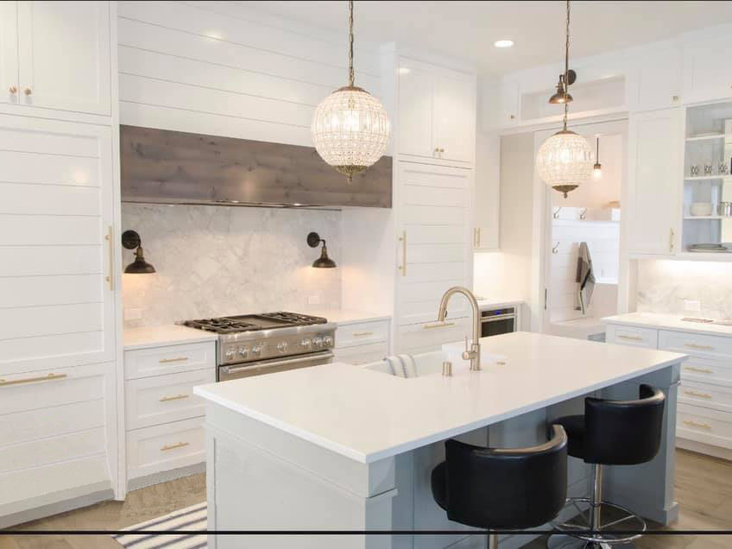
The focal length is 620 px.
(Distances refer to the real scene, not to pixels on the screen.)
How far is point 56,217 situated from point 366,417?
74.0 inches

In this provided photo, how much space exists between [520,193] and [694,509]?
2936 mm

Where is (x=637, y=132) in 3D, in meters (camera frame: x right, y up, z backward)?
(1.94, 1.01, -4.35)

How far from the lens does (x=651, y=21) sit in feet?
4.38

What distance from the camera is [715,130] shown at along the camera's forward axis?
4.20 metres

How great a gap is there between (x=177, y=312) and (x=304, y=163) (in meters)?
1.21

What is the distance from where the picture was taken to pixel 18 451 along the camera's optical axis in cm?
284

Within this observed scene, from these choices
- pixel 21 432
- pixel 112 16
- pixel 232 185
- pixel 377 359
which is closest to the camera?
pixel 112 16

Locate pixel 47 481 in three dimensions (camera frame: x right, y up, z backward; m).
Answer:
(-1.49, -0.97, -2.93)

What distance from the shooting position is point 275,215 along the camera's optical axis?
4320 mm

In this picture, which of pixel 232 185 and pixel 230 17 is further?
pixel 232 185

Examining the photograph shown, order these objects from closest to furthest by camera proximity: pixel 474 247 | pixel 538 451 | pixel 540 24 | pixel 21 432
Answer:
pixel 540 24 < pixel 538 451 < pixel 21 432 < pixel 474 247

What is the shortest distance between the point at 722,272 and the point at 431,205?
210 cm

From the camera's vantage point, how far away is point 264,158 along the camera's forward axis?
3665 millimetres

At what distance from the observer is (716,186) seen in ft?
13.7

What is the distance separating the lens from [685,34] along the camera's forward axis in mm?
3893

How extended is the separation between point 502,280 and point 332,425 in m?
3.89

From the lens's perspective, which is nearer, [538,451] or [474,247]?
[538,451]

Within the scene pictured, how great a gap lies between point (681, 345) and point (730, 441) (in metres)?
0.63

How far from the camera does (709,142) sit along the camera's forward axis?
13.7 ft

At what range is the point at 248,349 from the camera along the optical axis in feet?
11.8

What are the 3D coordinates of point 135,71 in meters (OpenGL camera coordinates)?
(-1.18, 1.04, -3.19)

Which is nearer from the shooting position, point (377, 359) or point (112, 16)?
point (112, 16)
